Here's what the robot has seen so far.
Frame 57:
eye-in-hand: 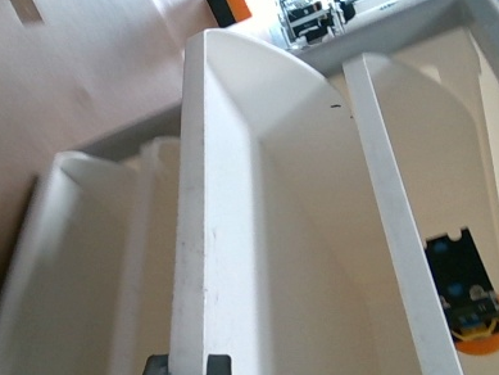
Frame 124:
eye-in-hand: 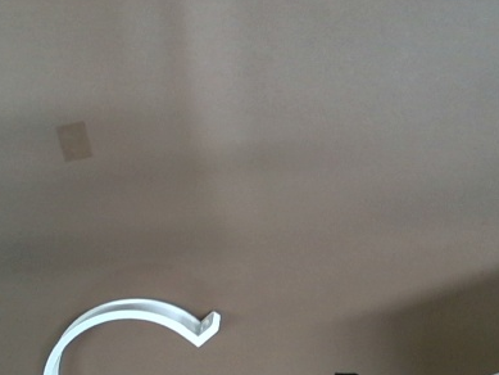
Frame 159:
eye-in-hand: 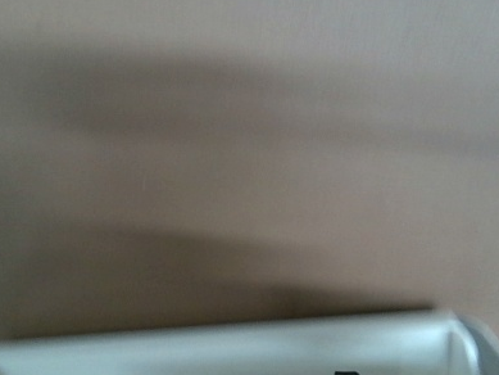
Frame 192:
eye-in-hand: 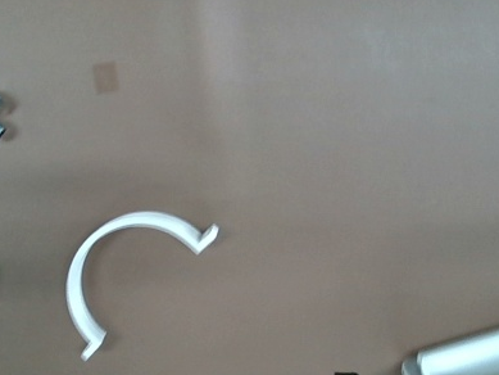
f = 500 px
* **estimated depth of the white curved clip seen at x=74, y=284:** 0.517 m
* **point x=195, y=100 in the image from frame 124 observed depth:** 0.397 m
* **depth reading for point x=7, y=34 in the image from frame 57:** 0.346 m
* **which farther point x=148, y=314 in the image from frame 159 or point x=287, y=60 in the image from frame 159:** point x=148, y=314 in the image from frame 159
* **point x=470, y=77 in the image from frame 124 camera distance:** 0.411 m
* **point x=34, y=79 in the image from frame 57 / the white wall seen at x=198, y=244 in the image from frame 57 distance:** 0.261 m
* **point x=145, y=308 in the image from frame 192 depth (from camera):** 0.535 m
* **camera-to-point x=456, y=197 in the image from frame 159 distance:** 0.243 m
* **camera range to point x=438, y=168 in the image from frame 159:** 0.239 m
